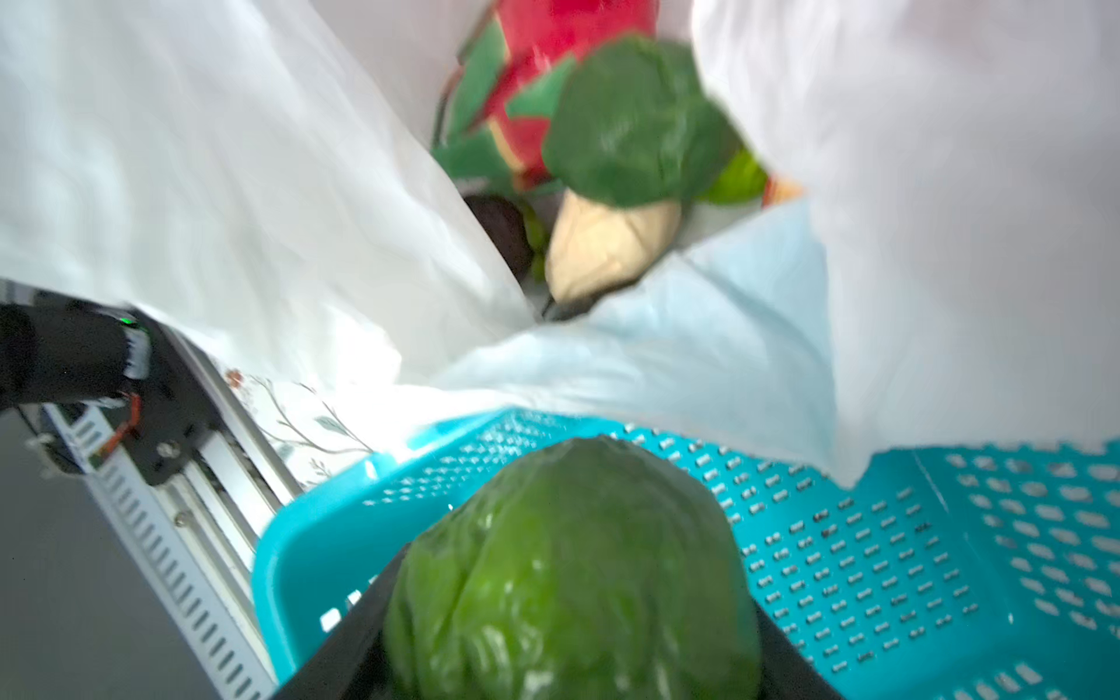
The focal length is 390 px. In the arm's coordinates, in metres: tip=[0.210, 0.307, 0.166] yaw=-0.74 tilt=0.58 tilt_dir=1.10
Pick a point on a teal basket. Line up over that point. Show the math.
Teal basket: at (939, 581)
Going straight down, the gripper lands at: (594, 448)
Offset right in the picture: about 0.190 m
Offset up in the picture: about -0.064 m
Picture right, in the arm's axes = (cos(yaw), sin(yaw)) = (cos(-0.74), sin(-0.74)) = (0.738, -0.674)
Picture up, in the arm's axes = (-sin(yaw), cos(yaw)) = (0.674, 0.738)
Move = offset right * picture right + offset up * picture up = 0.190 * (0.738, -0.674) + (-0.064) * (0.674, 0.738) = (0.097, -0.175) m
Goal = tip + move = (0.210, 0.307) + (0.097, -0.175) = (0.307, 0.132) m
Length of the move = sqrt(0.097^2 + (-0.175)^2) = 0.200 m
Already lined up (within 0.02 m)? 0.200 >= 0.02, so no
